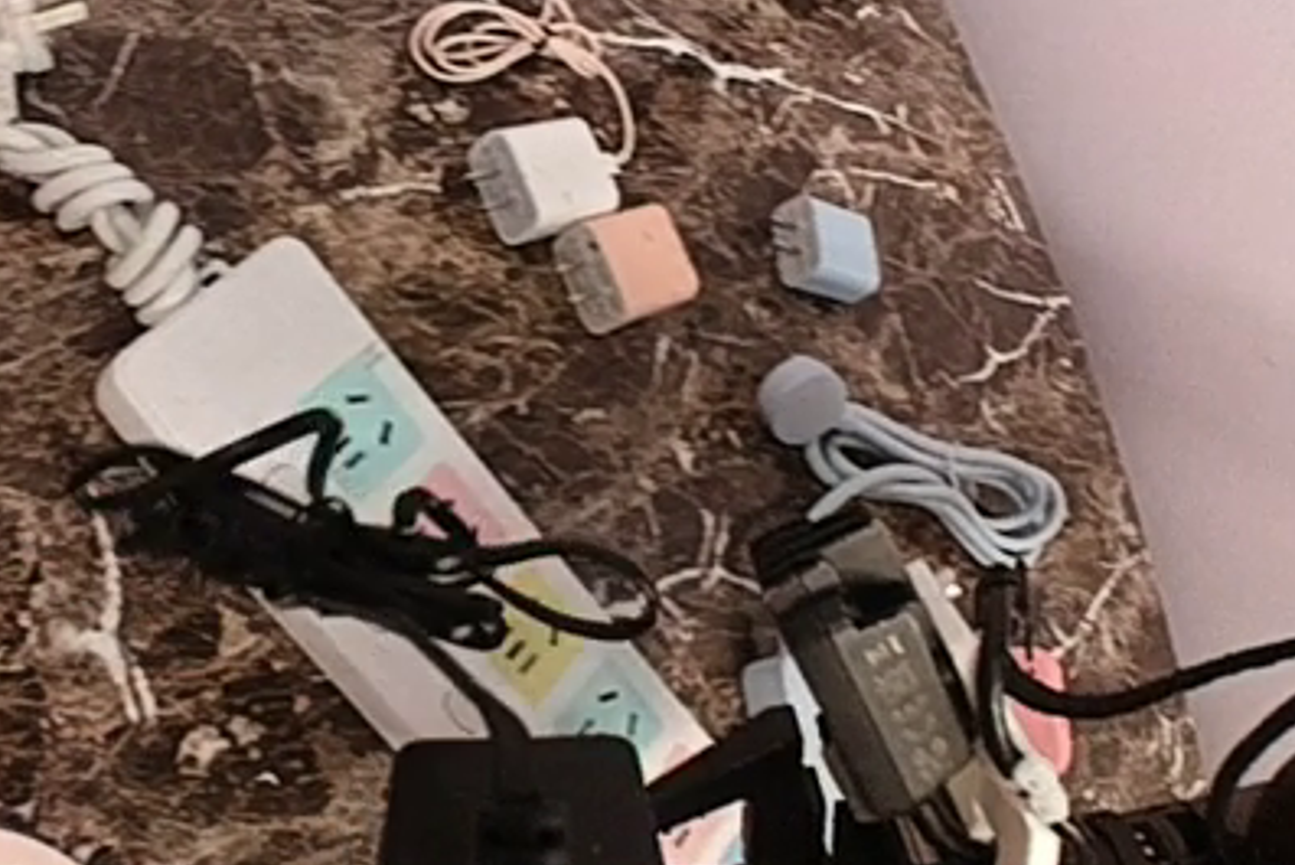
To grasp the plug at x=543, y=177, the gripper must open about five centimetres.
